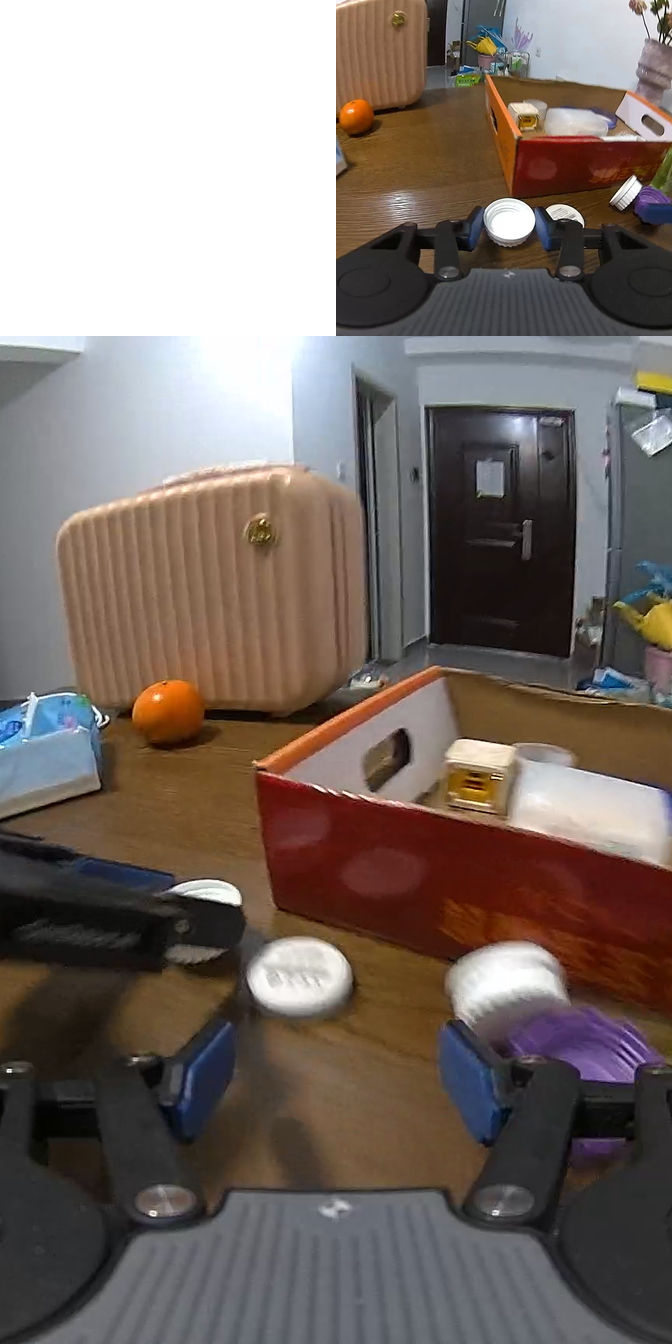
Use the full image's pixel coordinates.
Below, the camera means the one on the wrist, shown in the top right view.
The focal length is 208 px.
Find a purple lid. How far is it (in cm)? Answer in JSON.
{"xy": [650, 197], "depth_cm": 20.0}
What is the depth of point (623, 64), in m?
0.883
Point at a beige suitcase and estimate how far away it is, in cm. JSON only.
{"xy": [358, 55], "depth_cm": 26.1}
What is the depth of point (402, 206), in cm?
18.6
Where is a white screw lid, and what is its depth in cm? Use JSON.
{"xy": [509, 221], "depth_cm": 14.8}
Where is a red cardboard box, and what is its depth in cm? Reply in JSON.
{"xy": [581, 164], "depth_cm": 19.9}
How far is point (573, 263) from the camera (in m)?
0.061
